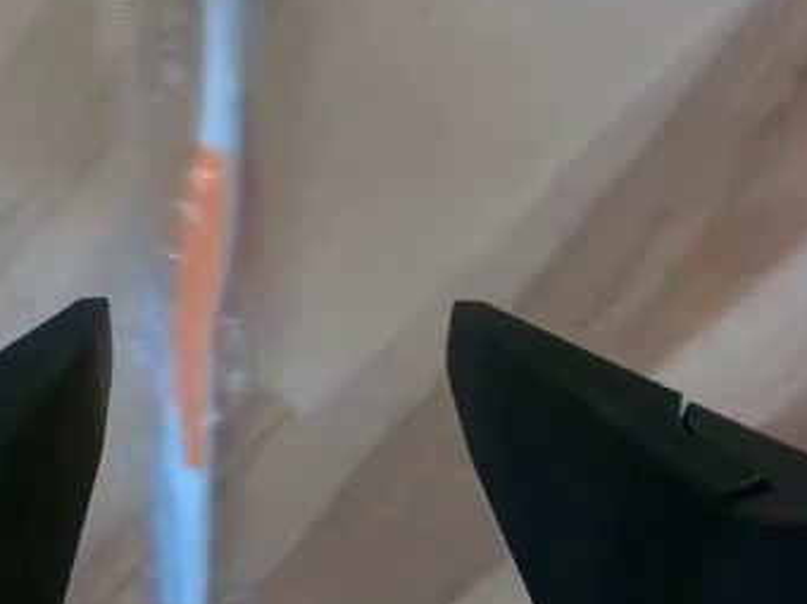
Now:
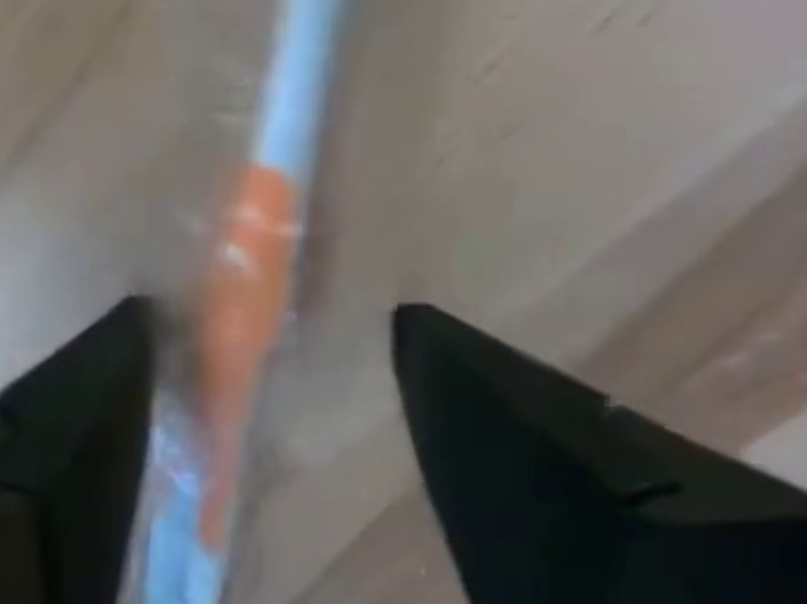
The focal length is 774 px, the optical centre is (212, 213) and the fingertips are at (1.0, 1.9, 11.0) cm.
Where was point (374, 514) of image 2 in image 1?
[363, 454]
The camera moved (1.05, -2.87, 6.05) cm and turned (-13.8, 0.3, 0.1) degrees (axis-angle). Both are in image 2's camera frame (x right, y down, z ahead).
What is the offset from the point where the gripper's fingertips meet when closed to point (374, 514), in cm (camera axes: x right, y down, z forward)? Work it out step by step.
Same point in image 1: (363, 454)
Lens distortion: small
Without the rotation = (363, 454) rotated by (13.8, -0.3, -0.1) degrees = (353, 260)
Shift in y = 260 − 514 = -254 px
Pixels from centre = 260 − 213 = 47 px
Depth = (focal length × move down − pixels from centre × move ahead) ÷ shift = (774 × (-2.87) − 47 × 6.05) ÷ (-254) = (-2221.38 − 284.35) ÷ (-254) = -2505.73 ÷ (-254) = 9.9 cm
Right of the camera = (x − centre x) × depth ÷ focal length = (374 − 212) × 9.9 ÷ 774 = 2.1 cm
Down from the camera = (y − centre y) × depth ÷ focal length = (514 − 213) × 9.9 ÷ 774 = 3.9 cm
From the fingertips = (right, down, depth) − fingertips = (2.1, 3.9, 9.9) − (1.0, 1.9, 11.0) = (1.1, 2.0, -1.1) cm
If I closed now, would that point be between the fingertips? maybe
